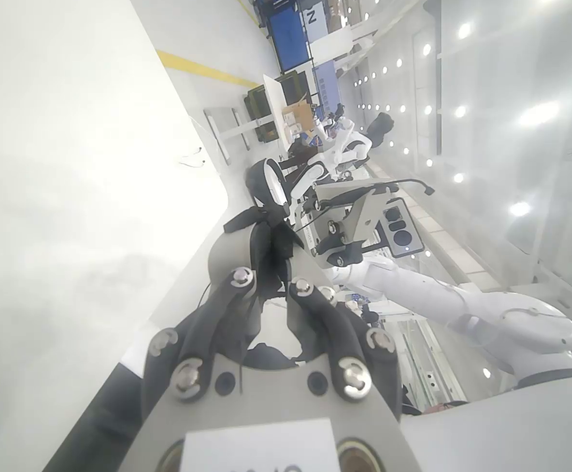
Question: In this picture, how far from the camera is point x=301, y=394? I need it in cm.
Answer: ~6.0 centimetres

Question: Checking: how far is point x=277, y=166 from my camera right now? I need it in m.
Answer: ~2.524 metres

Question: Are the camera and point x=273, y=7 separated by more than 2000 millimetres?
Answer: Yes

